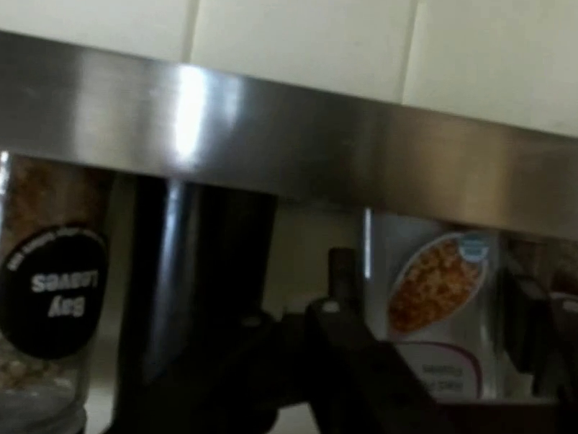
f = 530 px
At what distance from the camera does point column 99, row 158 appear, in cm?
Point column 99, row 158 sits about 11.3 centimeters away.

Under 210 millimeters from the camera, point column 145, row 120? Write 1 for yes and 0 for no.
1

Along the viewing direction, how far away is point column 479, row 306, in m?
Around 0.140 meters.

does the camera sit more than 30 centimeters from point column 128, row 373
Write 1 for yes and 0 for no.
0

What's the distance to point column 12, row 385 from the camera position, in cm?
I'd say 11.8 centimeters.

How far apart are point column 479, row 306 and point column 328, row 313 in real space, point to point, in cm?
Best guess: 4.7 centimeters.

